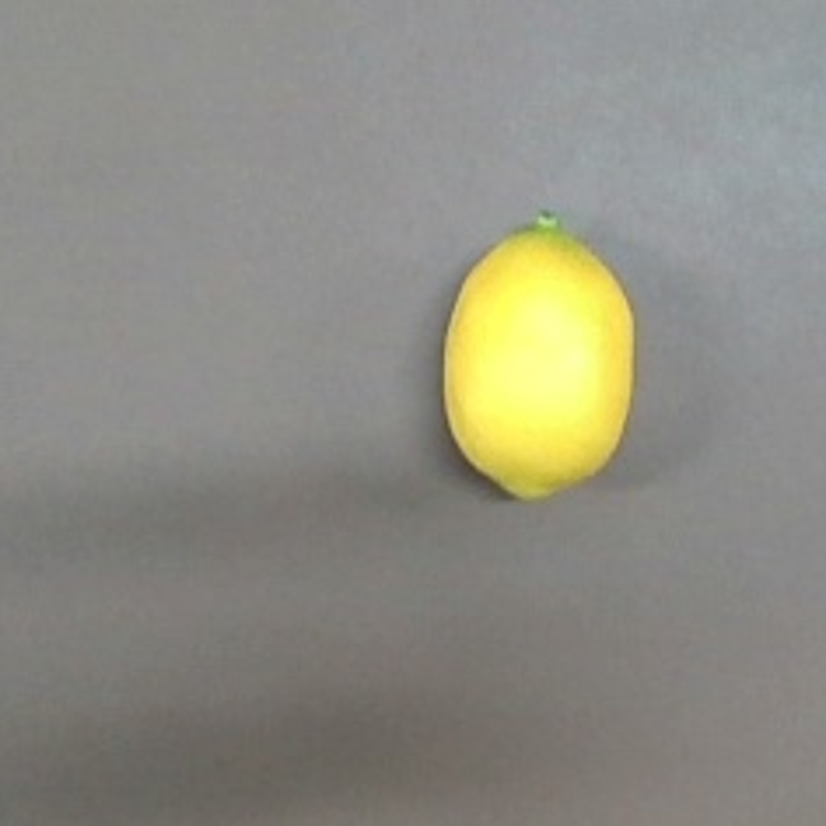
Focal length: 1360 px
the lemon estimated length:
0.091 meters
depth at the lemon:
0.427 meters
the lemon grip opening:
0.062 meters
